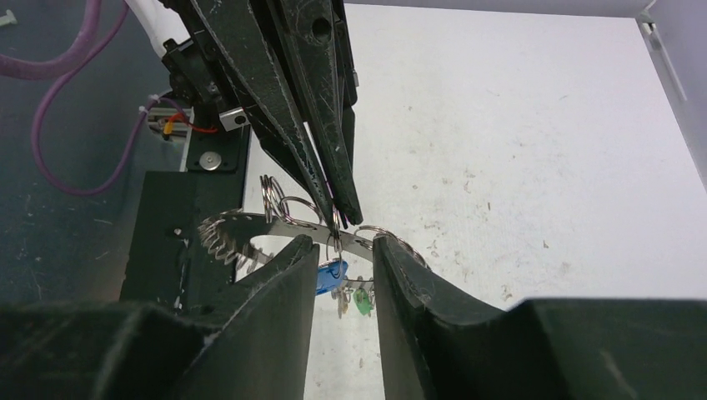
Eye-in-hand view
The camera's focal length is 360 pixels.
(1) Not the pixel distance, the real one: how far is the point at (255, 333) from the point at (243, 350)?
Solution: Roughly 0.8 centimetres.
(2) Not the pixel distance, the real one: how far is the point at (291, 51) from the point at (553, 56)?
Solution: Roughly 66.2 centimetres.
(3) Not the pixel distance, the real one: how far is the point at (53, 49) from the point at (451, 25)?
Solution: Roughly 66.7 centimetres.
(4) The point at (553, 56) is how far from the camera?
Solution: Roughly 64.4 centimetres.
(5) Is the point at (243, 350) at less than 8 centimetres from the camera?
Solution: Yes.
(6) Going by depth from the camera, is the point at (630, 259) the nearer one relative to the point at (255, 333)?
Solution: No.
